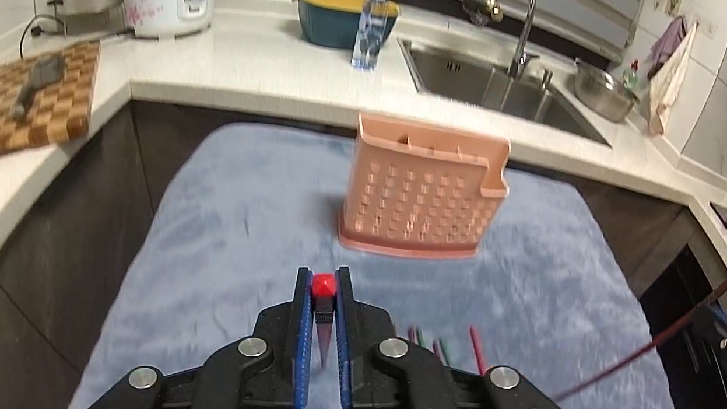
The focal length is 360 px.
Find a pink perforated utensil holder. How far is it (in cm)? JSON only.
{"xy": [427, 188], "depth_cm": 36.6}
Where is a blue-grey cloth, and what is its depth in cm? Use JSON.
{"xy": [249, 212], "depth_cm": 45.0}
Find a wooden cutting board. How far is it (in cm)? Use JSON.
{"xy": [67, 109], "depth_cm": 44.1}
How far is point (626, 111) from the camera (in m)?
0.854
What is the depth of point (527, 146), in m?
0.618
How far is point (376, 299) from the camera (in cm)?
36.9
